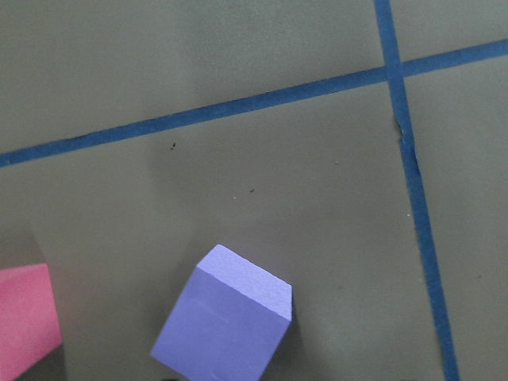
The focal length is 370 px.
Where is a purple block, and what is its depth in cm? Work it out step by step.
Pixel: (225, 329)
Opposite edges: (179, 297), (274, 350)
Span in pixels = √((274 − 179)² + (350 − 297)²) = 109 px
Actual span ≈ 6.0 cm
Distance = focal length × actual span / span in pixels = 370 × 6.0 / 109 = 20.4 cm
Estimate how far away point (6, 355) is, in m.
0.234
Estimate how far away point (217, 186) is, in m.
0.262
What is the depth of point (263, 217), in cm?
26.0
